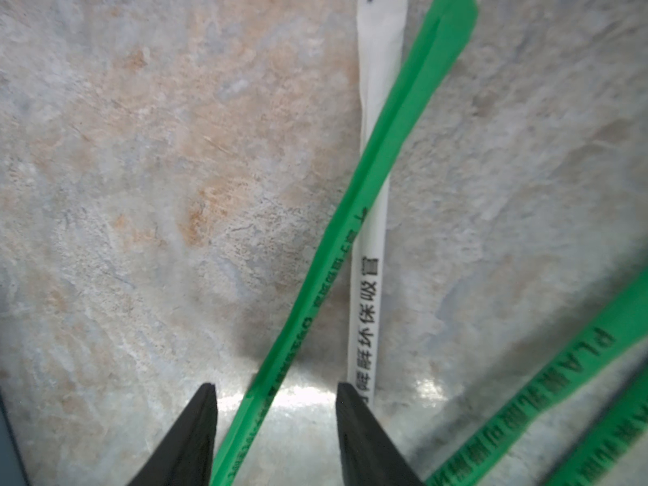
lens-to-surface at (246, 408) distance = 100 mm
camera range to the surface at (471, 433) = 105 mm
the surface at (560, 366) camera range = 94 mm
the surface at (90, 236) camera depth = 104 mm
